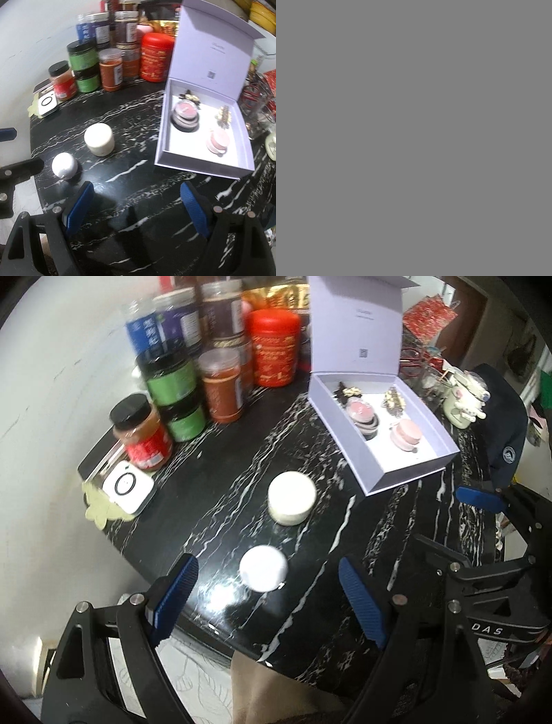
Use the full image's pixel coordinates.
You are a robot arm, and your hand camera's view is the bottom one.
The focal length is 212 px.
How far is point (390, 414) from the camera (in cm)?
37.4
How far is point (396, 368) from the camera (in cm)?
34.7
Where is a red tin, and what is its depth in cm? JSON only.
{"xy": [273, 346], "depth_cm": 30.6}
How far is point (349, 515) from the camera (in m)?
0.274
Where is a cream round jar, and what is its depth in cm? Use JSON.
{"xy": [291, 498], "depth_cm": 23.1}
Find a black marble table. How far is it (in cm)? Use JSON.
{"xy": [241, 447], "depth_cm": 32.2}
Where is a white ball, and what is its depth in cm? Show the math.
Position in the image: (263, 569)
Edges: (244, 554), (282, 582)
Size in the image = √((282 − 244)² + (582 − 554)²) = 47 px
Physical size ≈ 4.9 cm
Distance = focal length × physical size / size in the image = 212 × 4.9 / 47 = 22.1 cm
